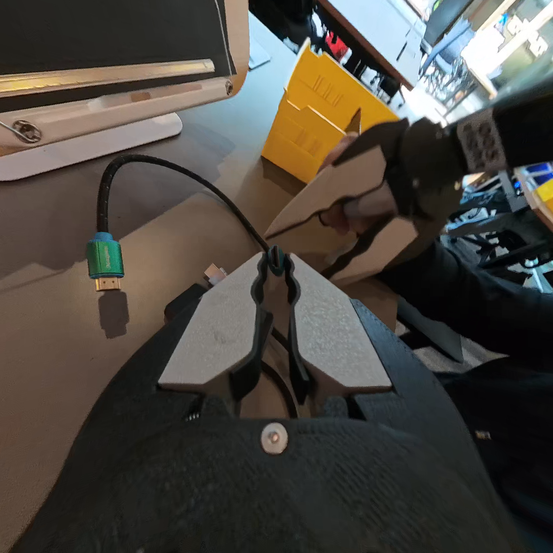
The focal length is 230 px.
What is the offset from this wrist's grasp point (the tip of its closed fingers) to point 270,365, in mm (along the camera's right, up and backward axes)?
(-6, -107, -87)

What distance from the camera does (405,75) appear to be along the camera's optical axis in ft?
4.36

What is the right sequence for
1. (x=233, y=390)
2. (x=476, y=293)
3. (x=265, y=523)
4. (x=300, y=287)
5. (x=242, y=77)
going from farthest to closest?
(x=476, y=293) → (x=242, y=77) → (x=300, y=287) → (x=233, y=390) → (x=265, y=523)

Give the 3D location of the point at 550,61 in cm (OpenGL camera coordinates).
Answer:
(464.1, 363.7, -392.5)

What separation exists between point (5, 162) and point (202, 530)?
0.31m

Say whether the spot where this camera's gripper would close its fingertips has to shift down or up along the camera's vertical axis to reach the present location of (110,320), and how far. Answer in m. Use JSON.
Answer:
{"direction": "down", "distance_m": 0.051}

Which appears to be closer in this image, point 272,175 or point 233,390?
point 233,390

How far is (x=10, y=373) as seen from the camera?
6.09 inches

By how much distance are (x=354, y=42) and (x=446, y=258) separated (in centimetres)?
161.4

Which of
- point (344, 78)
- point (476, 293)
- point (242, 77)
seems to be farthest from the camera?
point (344, 78)

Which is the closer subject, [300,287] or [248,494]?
[248,494]

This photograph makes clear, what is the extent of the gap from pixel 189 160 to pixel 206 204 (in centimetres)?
6.9

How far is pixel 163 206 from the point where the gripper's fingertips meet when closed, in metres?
0.17

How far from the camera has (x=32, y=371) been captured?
16.0cm

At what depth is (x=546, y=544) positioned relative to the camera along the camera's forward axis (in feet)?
0.77

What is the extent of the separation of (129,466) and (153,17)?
28.2 centimetres

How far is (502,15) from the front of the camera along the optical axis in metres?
4.33

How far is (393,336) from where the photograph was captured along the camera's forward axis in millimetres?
79

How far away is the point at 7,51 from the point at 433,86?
7021 mm

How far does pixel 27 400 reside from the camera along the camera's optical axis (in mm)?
154

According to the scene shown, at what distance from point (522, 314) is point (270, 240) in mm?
388

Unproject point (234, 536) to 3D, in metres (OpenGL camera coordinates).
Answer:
(-0.007, -0.043, -0.038)

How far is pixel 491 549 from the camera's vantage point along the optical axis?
0.04 metres

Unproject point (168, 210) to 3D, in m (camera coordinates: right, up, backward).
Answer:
(-0.120, 0.074, -0.259)

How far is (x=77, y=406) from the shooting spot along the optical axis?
6.43 inches

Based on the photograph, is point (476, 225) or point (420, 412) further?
point (476, 225)

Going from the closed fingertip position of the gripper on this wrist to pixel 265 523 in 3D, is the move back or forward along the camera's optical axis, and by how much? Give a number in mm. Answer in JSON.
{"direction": "back", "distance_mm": 113}
